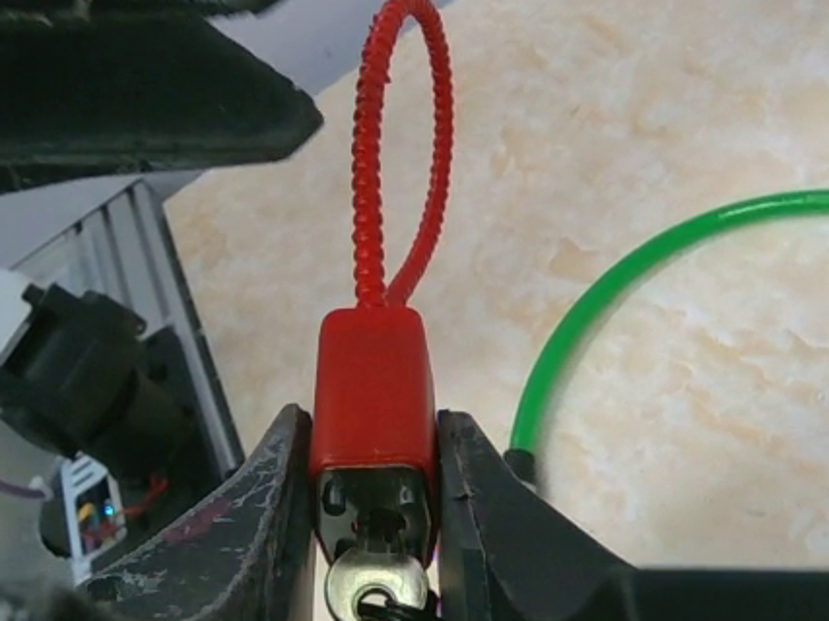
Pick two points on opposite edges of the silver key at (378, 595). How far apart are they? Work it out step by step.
True span: about 1.4 cm
Edge pixels: (324, 585), (423, 604)
Span in pixels = sqrt((423 - 324)^2 + (604 - 585)^2) = 101 px
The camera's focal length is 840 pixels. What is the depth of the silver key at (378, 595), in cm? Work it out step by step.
Distance = focal length * true span / span in pixels = 840 * 1.4 / 101 = 11.6 cm
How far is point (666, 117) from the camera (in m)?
0.557
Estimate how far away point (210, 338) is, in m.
0.625
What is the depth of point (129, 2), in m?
0.116
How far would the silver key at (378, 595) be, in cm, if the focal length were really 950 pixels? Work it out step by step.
Distance = focal length * true span / span in pixels = 950 * 1.4 / 101 = 13.2 cm
